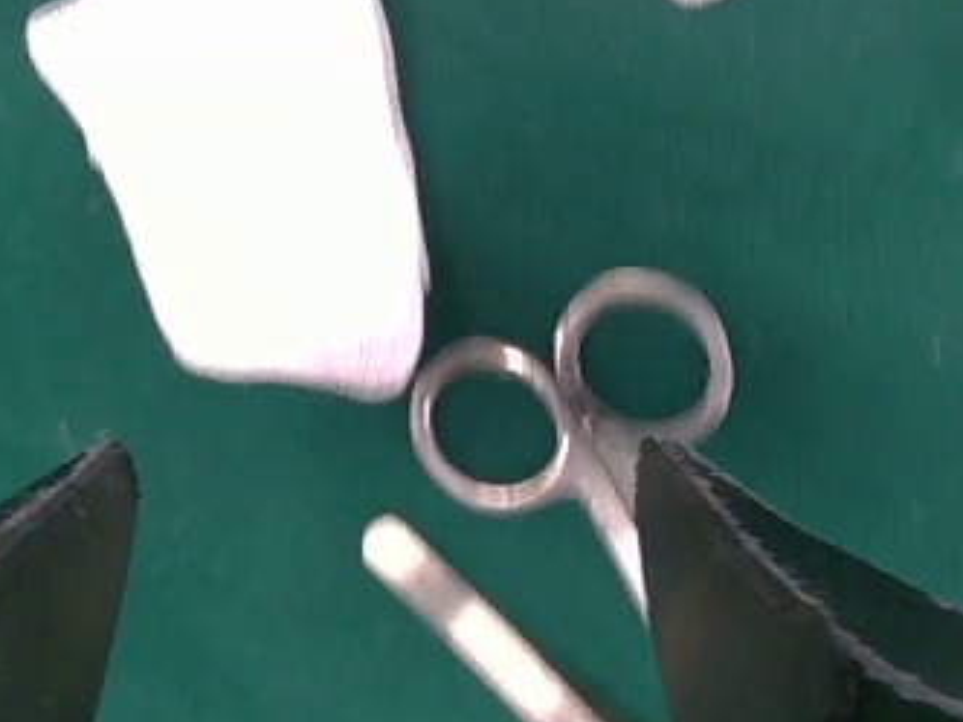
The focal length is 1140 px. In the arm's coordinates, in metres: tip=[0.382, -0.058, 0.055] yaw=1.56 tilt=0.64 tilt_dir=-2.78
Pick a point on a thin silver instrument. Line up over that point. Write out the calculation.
Thin silver instrument: at (593, 456)
Spot straight below the gripper: (456, 369)
Error right in the image ~ 0.023 m
Error up in the image ~ -0.013 m
Image right, in the arm's axes = (cos(yaw), sin(yaw)) = (cos(1.56), sin(1.56)) = (0.011, 1.000)
Image up, in the arm's axes = (-sin(yaw), cos(yaw)) = (-1.000, 0.011)
Move = error right * image right + error up * image up = 0.023 * (0.011, 1.000) + (-0.013) * (-1.000, 0.011) = (0.013, 0.023) m
Target = tip + move = (0.382, -0.058) + (0.013, 0.023) = (0.395, -0.035) m
Length of the move = sqrt(0.013**2 + 0.023**2) = 0.026 m
Lined up before the move (within 0.02 m)? 0.026 >= 0.02, so no
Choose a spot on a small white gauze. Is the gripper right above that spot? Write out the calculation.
Small white gauze: at (218, 71)
Spot straight below the gripper: (456, 369)
Error right in the image ~ -0.039 m
Error up in the image ~ 0.048 m
Image right, in the arm's axes = (cos(yaw), sin(yaw)) = (cos(1.56), sin(1.56)) = (0.011, 1.000)
Image up, in the arm's axes = (-sin(yaw), cos(yaw)) = (-1.000, 0.011)
Move = error right * image right + error up * image up = -0.039 * (0.011, 1.000) + 0.048 * (-1.000, 0.011) = (-0.048, -0.038) m
Target = tip + move = (0.382, -0.058) + (-0.048, -0.038) = (0.334, -0.096) m
Length of the move = sqrt((-0.048)**2 + (-0.038)**2) = 0.061 m
Lined up (within 0.02 m)? 0.061 >= 0.02, so no
